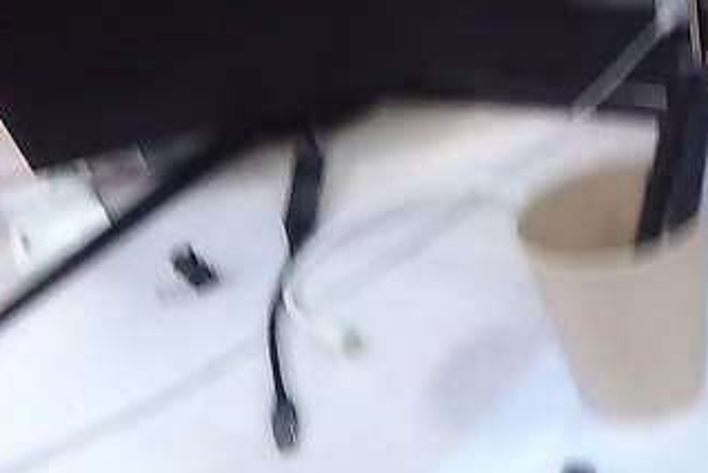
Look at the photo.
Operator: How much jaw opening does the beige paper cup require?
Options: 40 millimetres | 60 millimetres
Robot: 60 millimetres
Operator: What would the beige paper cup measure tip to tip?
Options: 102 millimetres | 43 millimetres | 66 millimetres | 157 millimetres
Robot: 102 millimetres
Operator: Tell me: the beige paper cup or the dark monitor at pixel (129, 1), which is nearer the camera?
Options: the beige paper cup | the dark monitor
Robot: the beige paper cup
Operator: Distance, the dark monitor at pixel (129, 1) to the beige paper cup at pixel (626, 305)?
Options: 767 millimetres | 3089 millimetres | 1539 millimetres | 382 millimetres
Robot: 382 millimetres
